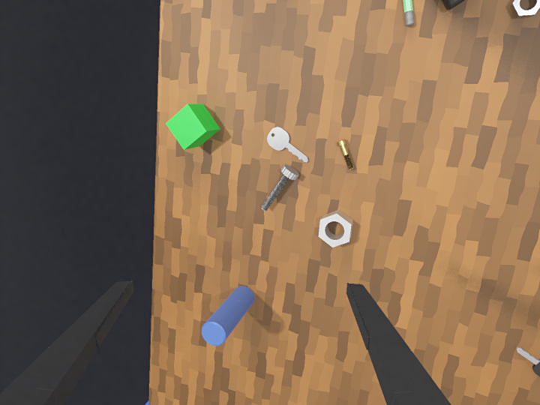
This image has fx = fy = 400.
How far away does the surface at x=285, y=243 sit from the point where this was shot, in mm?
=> 451 millimeters
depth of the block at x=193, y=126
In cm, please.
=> 41.5 centimeters
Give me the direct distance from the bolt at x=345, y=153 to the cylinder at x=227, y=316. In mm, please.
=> 207 millimeters
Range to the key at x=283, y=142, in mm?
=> 421 millimeters
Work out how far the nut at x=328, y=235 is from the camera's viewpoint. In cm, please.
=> 42.1 centimeters
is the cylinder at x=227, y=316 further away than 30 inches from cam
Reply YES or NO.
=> NO
